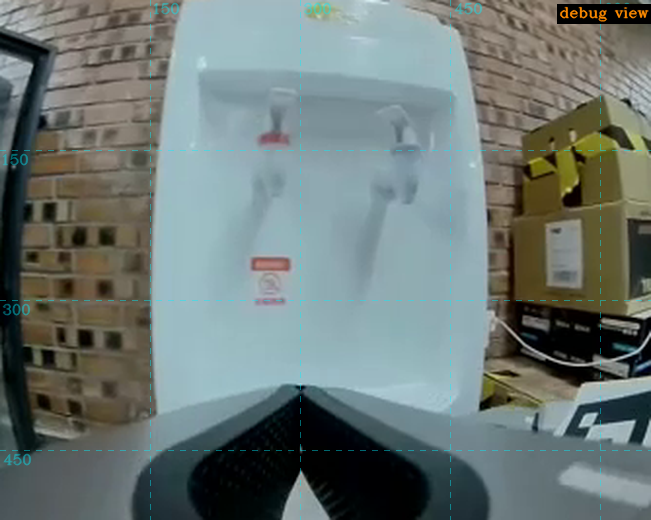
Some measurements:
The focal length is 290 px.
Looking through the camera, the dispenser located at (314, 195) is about 26.0 cm away.
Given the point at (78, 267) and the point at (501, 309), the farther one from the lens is the point at (501, 309).
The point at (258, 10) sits 21.2 cm from the camera.
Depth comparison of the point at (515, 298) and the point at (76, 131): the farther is the point at (515, 298).
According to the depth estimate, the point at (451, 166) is 26.9 cm from the camera.
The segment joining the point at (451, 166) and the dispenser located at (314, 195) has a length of 13.7 cm.
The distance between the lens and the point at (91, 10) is 51.1 cm.
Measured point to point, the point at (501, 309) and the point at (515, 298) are 4.6 cm apart.
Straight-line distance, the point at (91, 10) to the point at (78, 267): 74.4 cm.
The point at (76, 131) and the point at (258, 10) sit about 63.3 cm from each other.
